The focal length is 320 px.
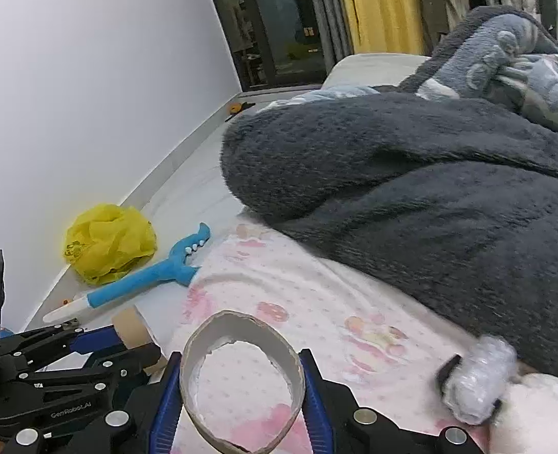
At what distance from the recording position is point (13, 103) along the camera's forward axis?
0.716 m

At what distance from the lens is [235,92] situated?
7.220ft

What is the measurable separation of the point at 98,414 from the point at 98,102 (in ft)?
4.283

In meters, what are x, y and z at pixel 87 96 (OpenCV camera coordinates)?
(-0.737, -0.562, 1.019)

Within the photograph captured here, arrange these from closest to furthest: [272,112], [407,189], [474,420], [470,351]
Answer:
1. [474,420]
2. [470,351]
3. [407,189]
4. [272,112]

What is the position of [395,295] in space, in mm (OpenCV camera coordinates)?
(94, 51, 235)

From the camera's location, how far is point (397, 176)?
254 millimetres

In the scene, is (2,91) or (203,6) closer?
(2,91)

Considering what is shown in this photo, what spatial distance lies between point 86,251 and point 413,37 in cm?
191.6

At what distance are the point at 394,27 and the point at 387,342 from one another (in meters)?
1.875

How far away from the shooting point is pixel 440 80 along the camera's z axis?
40.4 centimetres

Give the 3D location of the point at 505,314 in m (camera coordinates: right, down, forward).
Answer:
(0.156, 0.050, 0.166)

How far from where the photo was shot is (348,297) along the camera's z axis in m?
0.240

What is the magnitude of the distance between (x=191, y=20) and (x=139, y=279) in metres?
1.653

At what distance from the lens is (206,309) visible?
0.889 feet

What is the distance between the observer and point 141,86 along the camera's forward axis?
4.310 feet

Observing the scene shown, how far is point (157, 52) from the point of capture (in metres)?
1.388

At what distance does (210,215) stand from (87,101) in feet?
2.311

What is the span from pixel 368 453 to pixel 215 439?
0.061 m

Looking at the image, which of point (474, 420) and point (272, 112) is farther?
point (272, 112)

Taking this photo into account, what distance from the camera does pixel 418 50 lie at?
4.829 ft

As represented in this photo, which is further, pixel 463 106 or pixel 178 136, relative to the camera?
pixel 178 136

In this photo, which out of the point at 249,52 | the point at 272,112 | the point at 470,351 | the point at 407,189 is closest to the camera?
the point at 470,351
